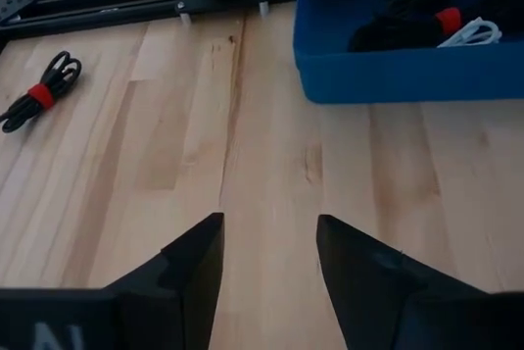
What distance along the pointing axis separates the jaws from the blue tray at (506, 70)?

16.9 centimetres

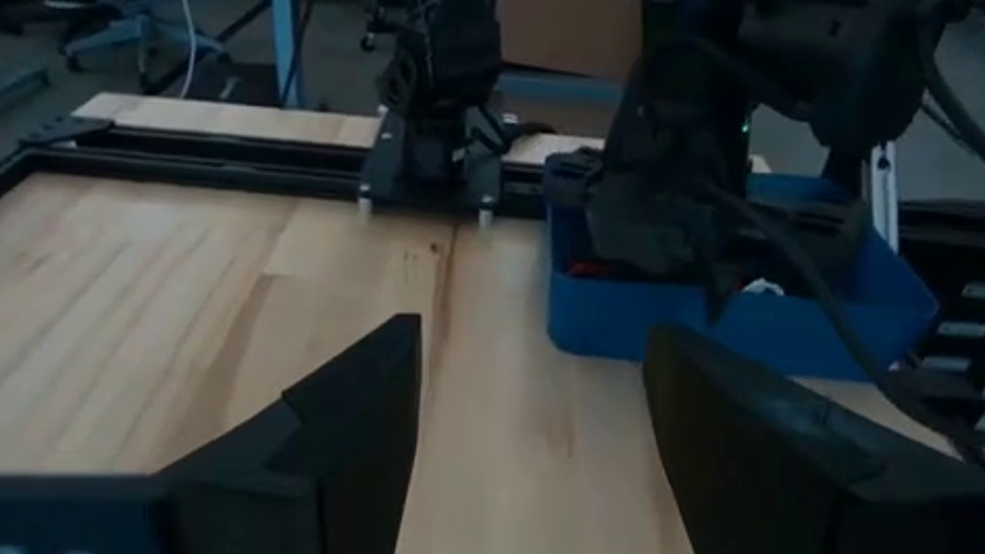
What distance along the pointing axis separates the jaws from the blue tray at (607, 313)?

30.0 centimetres

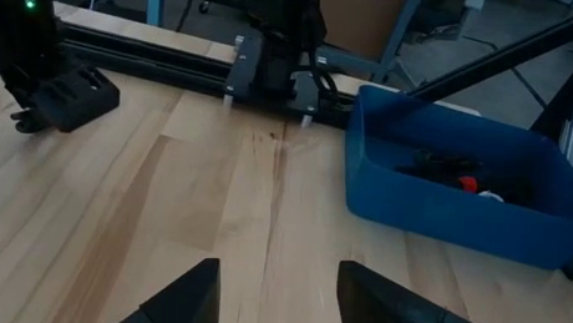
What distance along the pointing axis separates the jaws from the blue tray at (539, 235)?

26.3 centimetres

